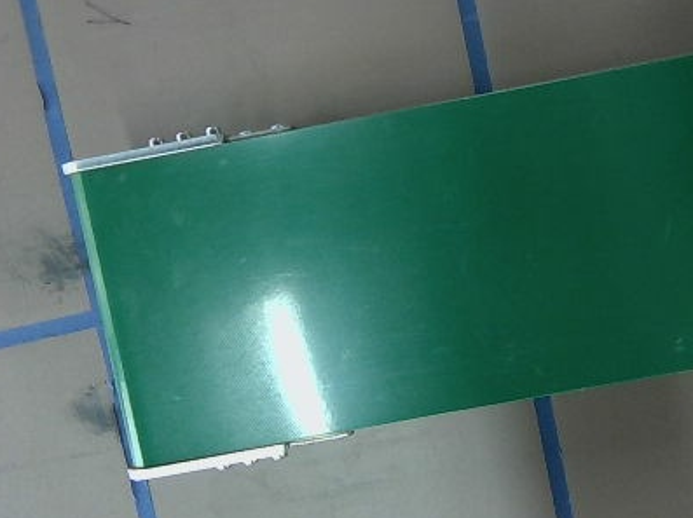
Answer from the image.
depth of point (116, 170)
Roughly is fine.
0.41 meters
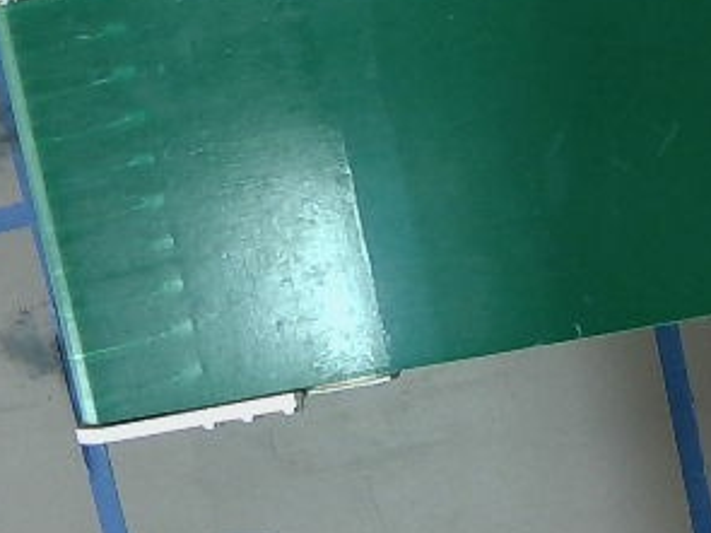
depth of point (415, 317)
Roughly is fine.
0.39 meters
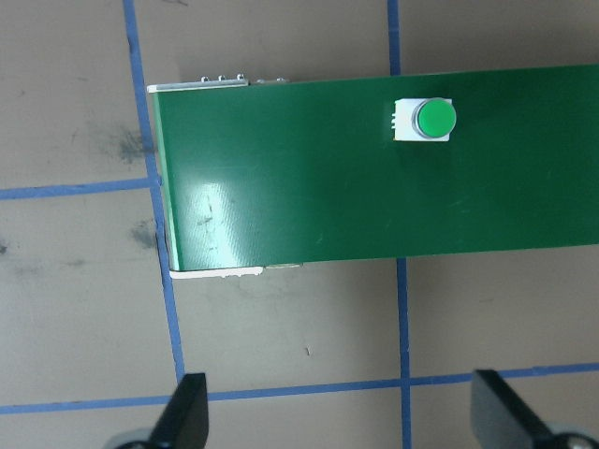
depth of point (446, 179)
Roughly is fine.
0.36 meters
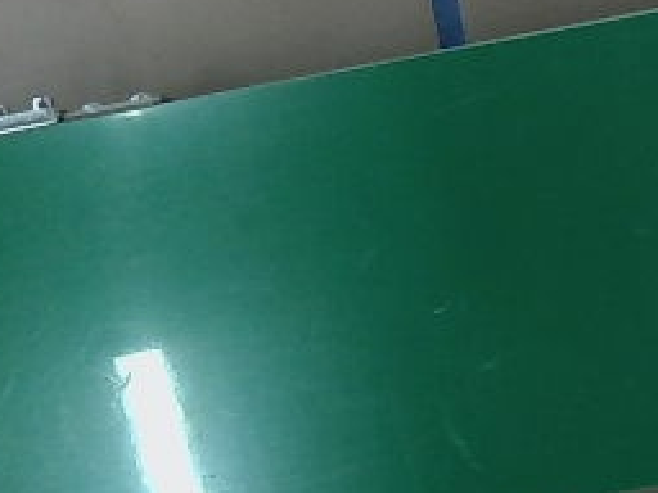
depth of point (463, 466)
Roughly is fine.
0.38 meters
